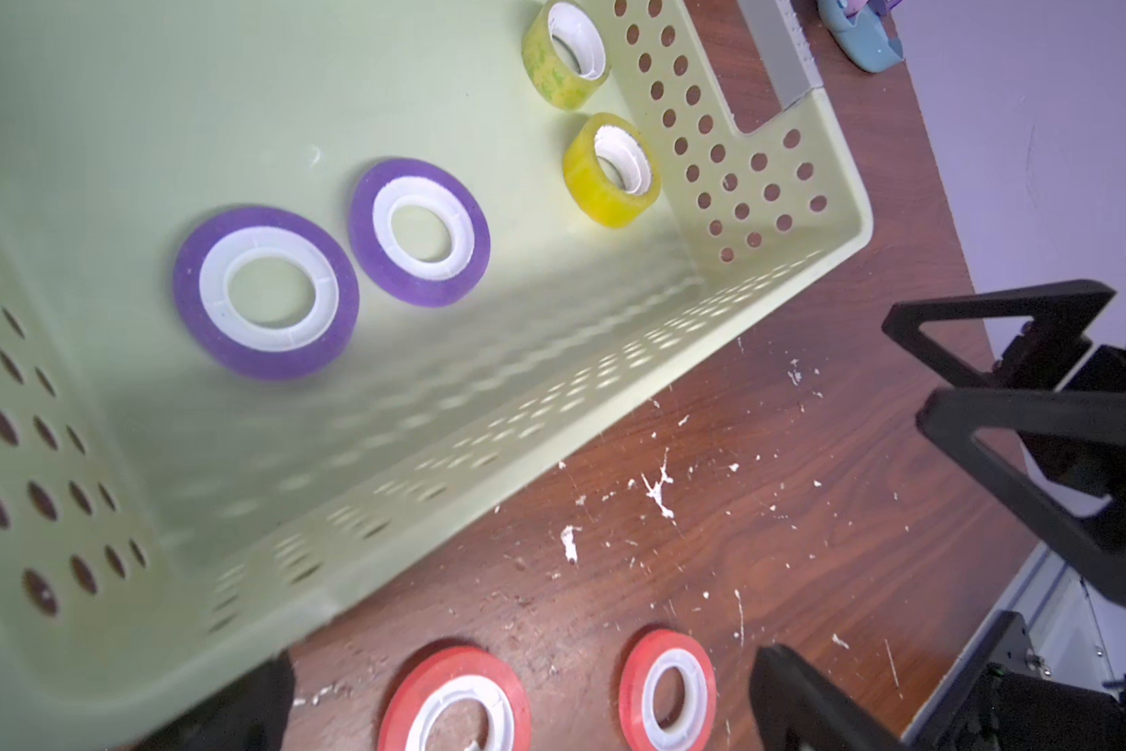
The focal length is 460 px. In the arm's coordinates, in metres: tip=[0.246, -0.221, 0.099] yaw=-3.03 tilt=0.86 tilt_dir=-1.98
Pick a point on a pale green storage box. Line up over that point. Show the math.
Pale green storage box: at (102, 95)
Spot straight below the gripper: (408, 592)
Gap right in the picture ≈ -0.105 m
Gap up in the picture ≈ 0.141 m
Picture right, in the arm's axes = (cos(yaw), sin(yaw)) = (cos(-3.03), sin(-3.03)) = (-0.994, -0.111)
Picture up, in the arm's axes = (-sin(yaw), cos(yaw)) = (0.111, -0.994)
Move = gap right × picture right + gap up × picture up = -0.105 × (-0.994, -0.111) + 0.141 × (0.111, -0.994) = (0.120, -0.128) m
New position = tip + move = (0.246, -0.221) + (0.120, -0.128) = (0.366, -0.349) m
Length of the move = √(0.120² + (-0.128)²) = 0.175 m
Lined up before the move (within 0.02 m)? 0.175 ≥ 0.02, so no
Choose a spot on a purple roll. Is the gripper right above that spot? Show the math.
Purple roll: at (247, 234)
Spot straight below the gripper: (408, 592)
Gap right in the picture ≈ -0.063 m
Gap up in the picture ≈ 0.109 m
Picture right, in the arm's axes = (cos(yaw), sin(yaw)) = (cos(-3.03), sin(-3.03)) = (-0.994, -0.111)
Picture up, in the arm's axes = (-sin(yaw), cos(yaw)) = (0.111, -0.994)
Move = gap right × picture right + gap up × picture up = -0.063 × (-0.994, -0.111) + 0.109 × (0.111, -0.994) = (0.075, -0.101) m
New position = tip + move = (0.246, -0.221) + (0.075, -0.101) = (0.321, -0.322) m
Length of the move = √(0.075² + (-0.101)²) = 0.126 m
Lined up (within 0.02 m)? 0.126 ≥ 0.02, so no
